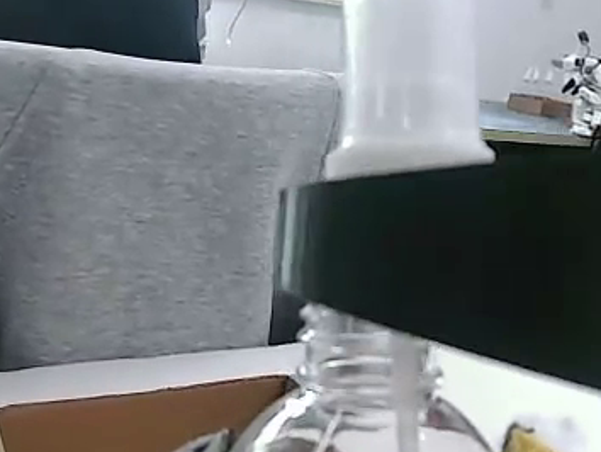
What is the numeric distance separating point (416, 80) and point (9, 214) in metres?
0.437

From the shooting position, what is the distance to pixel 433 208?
0.272 feet

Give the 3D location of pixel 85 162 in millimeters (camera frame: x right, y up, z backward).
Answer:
(-135, 39, -491)

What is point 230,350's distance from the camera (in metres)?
0.573

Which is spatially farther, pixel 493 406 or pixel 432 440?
pixel 493 406

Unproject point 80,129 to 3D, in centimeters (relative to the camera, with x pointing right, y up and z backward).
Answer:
(-13.5, 5.9, -48.4)

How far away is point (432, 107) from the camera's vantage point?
10.0cm

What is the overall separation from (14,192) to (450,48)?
1.419ft

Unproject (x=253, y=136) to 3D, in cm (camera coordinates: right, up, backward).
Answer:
(-3.2, 6.0, -53.0)

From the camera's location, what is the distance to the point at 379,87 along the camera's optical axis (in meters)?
0.101

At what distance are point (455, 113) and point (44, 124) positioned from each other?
419mm

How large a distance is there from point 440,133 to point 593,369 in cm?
4.1

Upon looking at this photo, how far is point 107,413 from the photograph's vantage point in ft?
1.304

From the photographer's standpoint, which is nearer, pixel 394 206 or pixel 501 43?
pixel 394 206

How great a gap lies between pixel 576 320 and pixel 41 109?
0.451m

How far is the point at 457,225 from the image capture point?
80 mm

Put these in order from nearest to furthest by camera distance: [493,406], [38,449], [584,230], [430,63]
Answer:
[584,230] < [430,63] < [38,449] < [493,406]

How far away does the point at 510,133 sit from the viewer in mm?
2199

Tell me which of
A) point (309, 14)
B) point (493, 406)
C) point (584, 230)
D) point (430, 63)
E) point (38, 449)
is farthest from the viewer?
point (309, 14)

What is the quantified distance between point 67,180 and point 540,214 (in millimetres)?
452

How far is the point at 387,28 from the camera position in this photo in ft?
0.332

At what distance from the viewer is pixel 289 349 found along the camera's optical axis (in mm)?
587

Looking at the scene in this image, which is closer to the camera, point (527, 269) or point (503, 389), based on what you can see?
point (527, 269)
